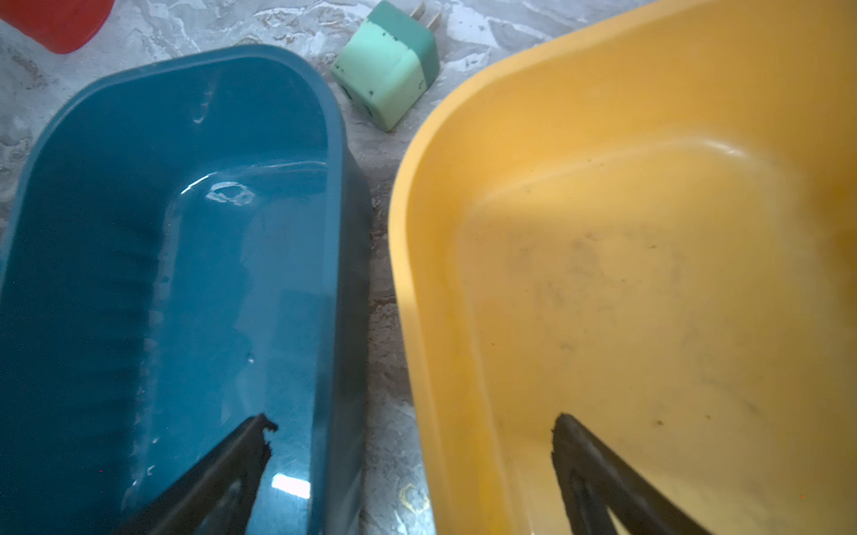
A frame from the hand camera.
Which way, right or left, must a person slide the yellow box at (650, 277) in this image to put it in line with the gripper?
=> Left
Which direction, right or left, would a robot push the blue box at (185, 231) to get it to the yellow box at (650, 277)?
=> Right
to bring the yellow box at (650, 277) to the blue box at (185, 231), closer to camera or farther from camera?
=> Farther
